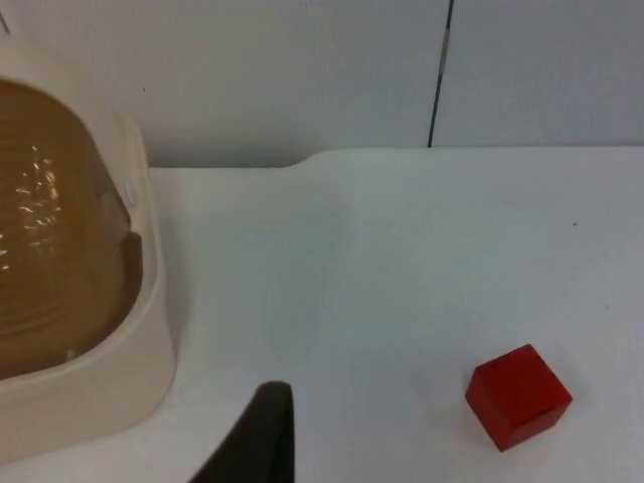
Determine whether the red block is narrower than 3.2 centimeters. no
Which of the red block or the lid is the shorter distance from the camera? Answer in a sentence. Of the two, the red block and the lid, the one nearest the camera is the lid.
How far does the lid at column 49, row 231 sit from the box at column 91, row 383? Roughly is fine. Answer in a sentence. Between the box and the lid, the distance is 10 centimeters.
